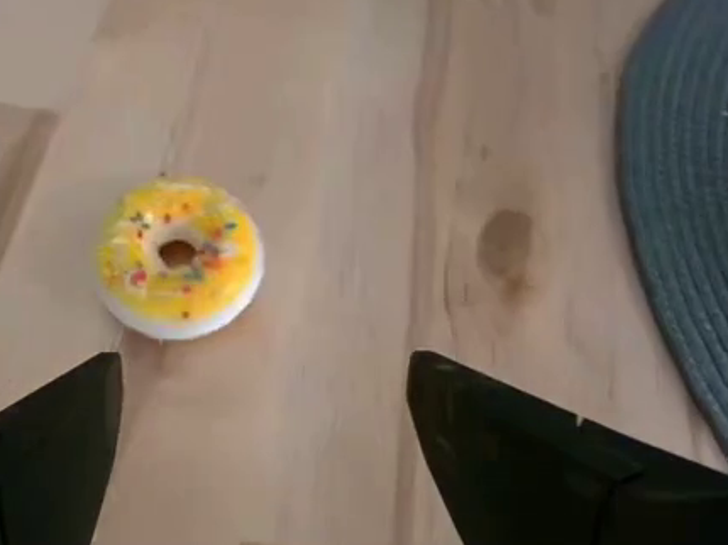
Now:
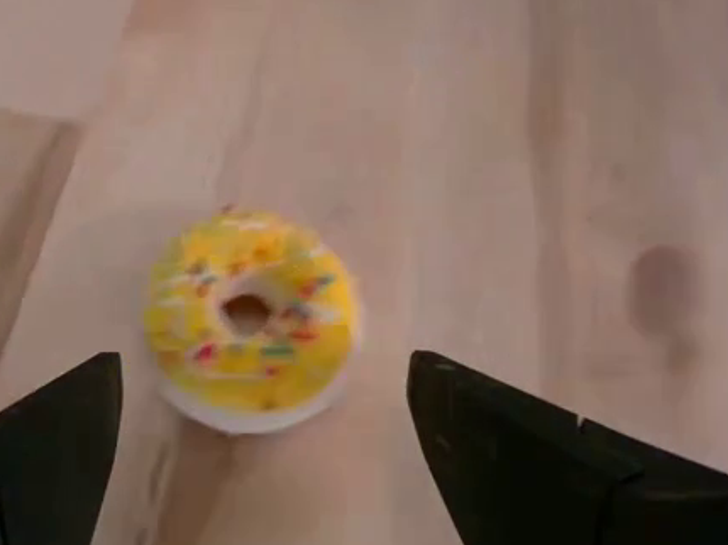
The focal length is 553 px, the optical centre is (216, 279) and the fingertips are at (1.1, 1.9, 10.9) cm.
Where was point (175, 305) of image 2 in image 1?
[119, 244]
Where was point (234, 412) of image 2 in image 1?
[162, 323]
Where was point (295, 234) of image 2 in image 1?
[211, 192]
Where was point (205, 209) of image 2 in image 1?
[151, 177]
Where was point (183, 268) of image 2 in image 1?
[127, 216]
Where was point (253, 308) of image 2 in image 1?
[182, 250]
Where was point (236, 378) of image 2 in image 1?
[162, 295]
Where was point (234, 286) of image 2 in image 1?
[167, 232]
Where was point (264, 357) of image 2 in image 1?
[183, 280]
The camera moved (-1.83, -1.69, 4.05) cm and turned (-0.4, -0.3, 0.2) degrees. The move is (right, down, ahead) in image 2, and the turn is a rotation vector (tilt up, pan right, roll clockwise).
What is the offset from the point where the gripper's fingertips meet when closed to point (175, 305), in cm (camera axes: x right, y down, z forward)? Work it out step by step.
In image 1: (119, 244)
Lens distortion: small
Corrected for the turn = (119, 244) rotated by (0.4, 0.3, -0.2) degrees = (122, 240)
Parallax in y = 240 - 305 = -65 px
Pixels from centre = 240 - 279 = -39 px
Depth = (focal length * move down - pixels from centre * move ahead) / parallax = (553 * (-1.69) - (-39) * 4.05) / (-65) = (-934.57 - (-157.95)) / (-65) = -776.62 / (-65) = 11.9 cm
Right of the camera = (x - centre x) * depth / focal length = (175 - 216) * 11.9 / 553 = -0.9 cm
Down from the camera = (y - centre y) * depth / focal length = (305 - 279) * 11.9 / 553 = 0.6 cm
From the fingertips = (right, down, depth) - fingertips = (-0.9, 0.6, 11.9) - (1.1, 1.9, 10.9) = (-2.0, -1.3, 1.0) cm
Between the fingers? maybe
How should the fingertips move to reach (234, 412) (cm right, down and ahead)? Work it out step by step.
In image 1: (162, 323)
Lens distortion: small
Corrected for the turn = (162, 323) rotated by (0.4, 0.3, -0.2) degrees = (165, 319)
Parallax in y = 319 - 412 = -93 px
Pixels from centre = 319 - 279 = 40 px
Depth = (focal length * move down - pixels from centre * move ahead) / parallax = (553 * (-1.69) - 40 * 4.05) / (-93) = (-934.57 - 162) / (-93) = -1096.57 / (-93) = 11.8 cm
Right of the camera = (x - centre x) * depth / focal length = (234 - 216) * 11.8 / 553 = 0.4 cm
Down from the camera = (y - centre y) * depth / focal length = (412 - 279) * 11.8 / 553 = 2.8 cm
From the fingertips = (right, down, depth) - fingertips = (0.4, 2.8, 11.8) - (1.1, 1.9, 10.9) = (-0.7, 0.9, 0.9) cm
Between the fingers? maybe
